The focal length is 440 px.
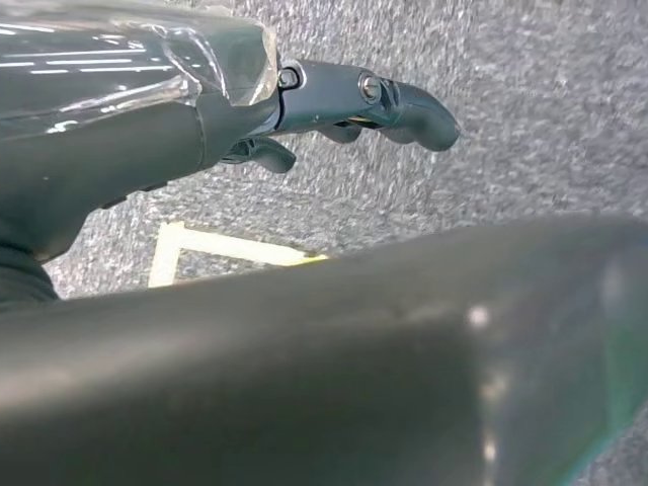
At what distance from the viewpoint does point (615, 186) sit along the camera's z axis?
18.89 inches

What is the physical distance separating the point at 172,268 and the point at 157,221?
0.200 feet

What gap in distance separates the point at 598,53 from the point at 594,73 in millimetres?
23

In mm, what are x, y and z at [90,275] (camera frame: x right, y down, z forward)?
(-291, 41, 562)

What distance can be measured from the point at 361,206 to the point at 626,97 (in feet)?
1.065

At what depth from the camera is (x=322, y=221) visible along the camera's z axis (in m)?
0.519

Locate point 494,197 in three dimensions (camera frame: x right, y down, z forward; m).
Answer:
(0.198, -0.052, 0.495)

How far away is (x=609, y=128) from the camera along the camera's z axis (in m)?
0.475

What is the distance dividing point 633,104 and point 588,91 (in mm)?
53

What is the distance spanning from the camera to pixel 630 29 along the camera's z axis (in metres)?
0.464

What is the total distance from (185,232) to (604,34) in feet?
1.765

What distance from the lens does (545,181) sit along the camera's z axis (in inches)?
19.20

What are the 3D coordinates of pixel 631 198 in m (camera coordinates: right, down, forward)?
(0.354, -0.051, 0.479)

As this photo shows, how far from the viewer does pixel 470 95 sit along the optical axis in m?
0.488

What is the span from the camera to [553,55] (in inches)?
18.73

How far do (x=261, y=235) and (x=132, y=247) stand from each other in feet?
0.538

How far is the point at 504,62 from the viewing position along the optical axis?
48.2 cm

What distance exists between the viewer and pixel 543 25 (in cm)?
47.4
